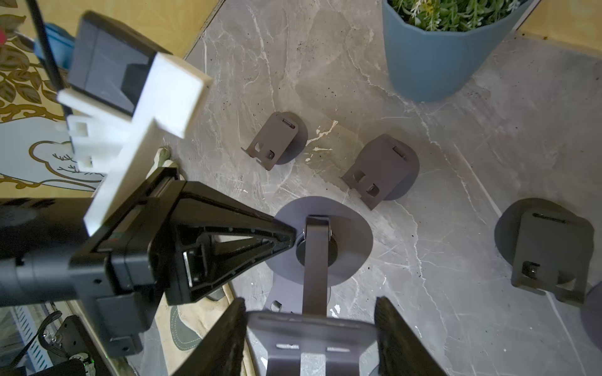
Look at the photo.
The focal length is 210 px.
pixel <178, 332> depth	319 mm
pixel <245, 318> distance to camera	78 mm
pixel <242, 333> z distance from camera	75 mm
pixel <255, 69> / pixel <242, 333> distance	421 mm
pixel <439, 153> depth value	284 mm
